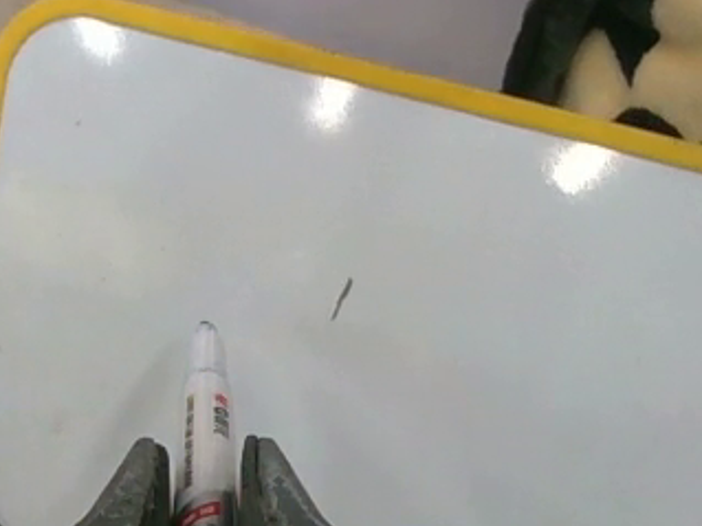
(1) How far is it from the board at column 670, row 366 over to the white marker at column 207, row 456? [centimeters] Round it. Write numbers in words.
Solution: fourteen centimetres
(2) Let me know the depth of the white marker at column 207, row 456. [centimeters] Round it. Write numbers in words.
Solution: fourteen centimetres
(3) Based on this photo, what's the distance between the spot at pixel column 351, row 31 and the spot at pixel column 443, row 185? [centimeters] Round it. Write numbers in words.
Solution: forty-three centimetres
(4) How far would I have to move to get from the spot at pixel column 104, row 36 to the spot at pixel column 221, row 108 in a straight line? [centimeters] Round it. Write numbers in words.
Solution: three centimetres
